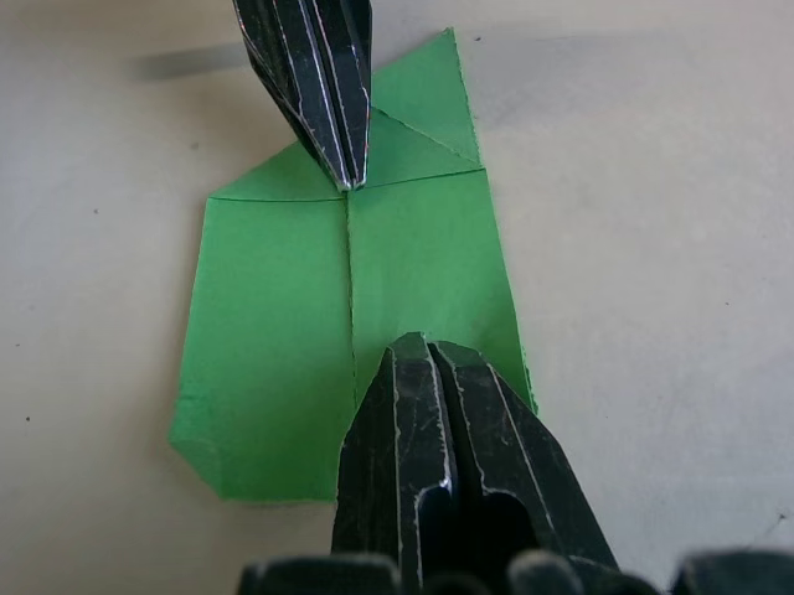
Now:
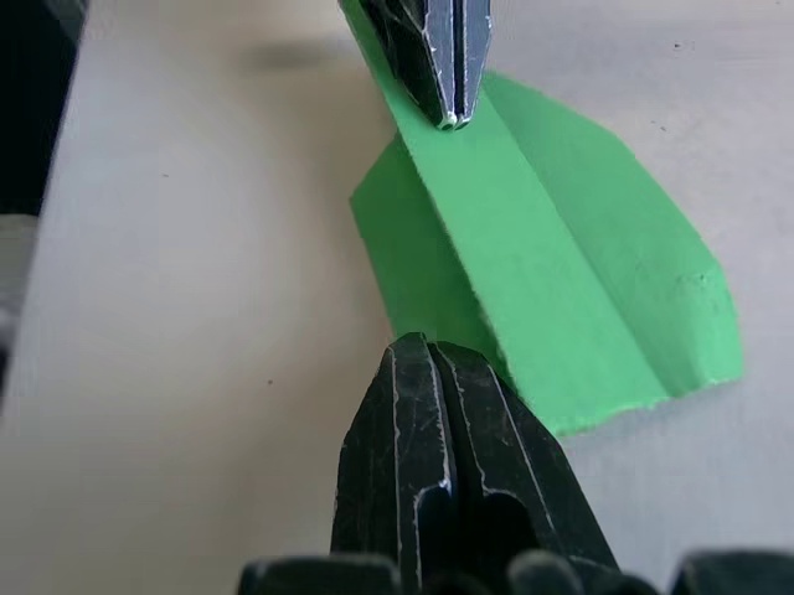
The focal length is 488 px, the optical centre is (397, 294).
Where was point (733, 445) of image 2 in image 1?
hidden
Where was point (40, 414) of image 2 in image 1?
out of view
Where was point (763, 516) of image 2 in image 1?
hidden
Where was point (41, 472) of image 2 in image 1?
out of view
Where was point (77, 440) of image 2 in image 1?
out of view
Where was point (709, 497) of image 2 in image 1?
hidden
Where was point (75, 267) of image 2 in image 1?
out of view
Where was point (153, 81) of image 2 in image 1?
out of view
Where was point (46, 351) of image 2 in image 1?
out of view
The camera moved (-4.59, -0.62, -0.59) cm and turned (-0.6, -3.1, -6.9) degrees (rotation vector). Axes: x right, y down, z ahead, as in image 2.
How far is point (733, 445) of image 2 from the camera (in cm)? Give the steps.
Match in image 1: hidden, so can't triangulate
Depth by eye ≈ 10.2 cm
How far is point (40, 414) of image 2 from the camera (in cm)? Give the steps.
Match in image 1: out of view, so can't triangulate
Depth by eye ≈ 10.3 cm
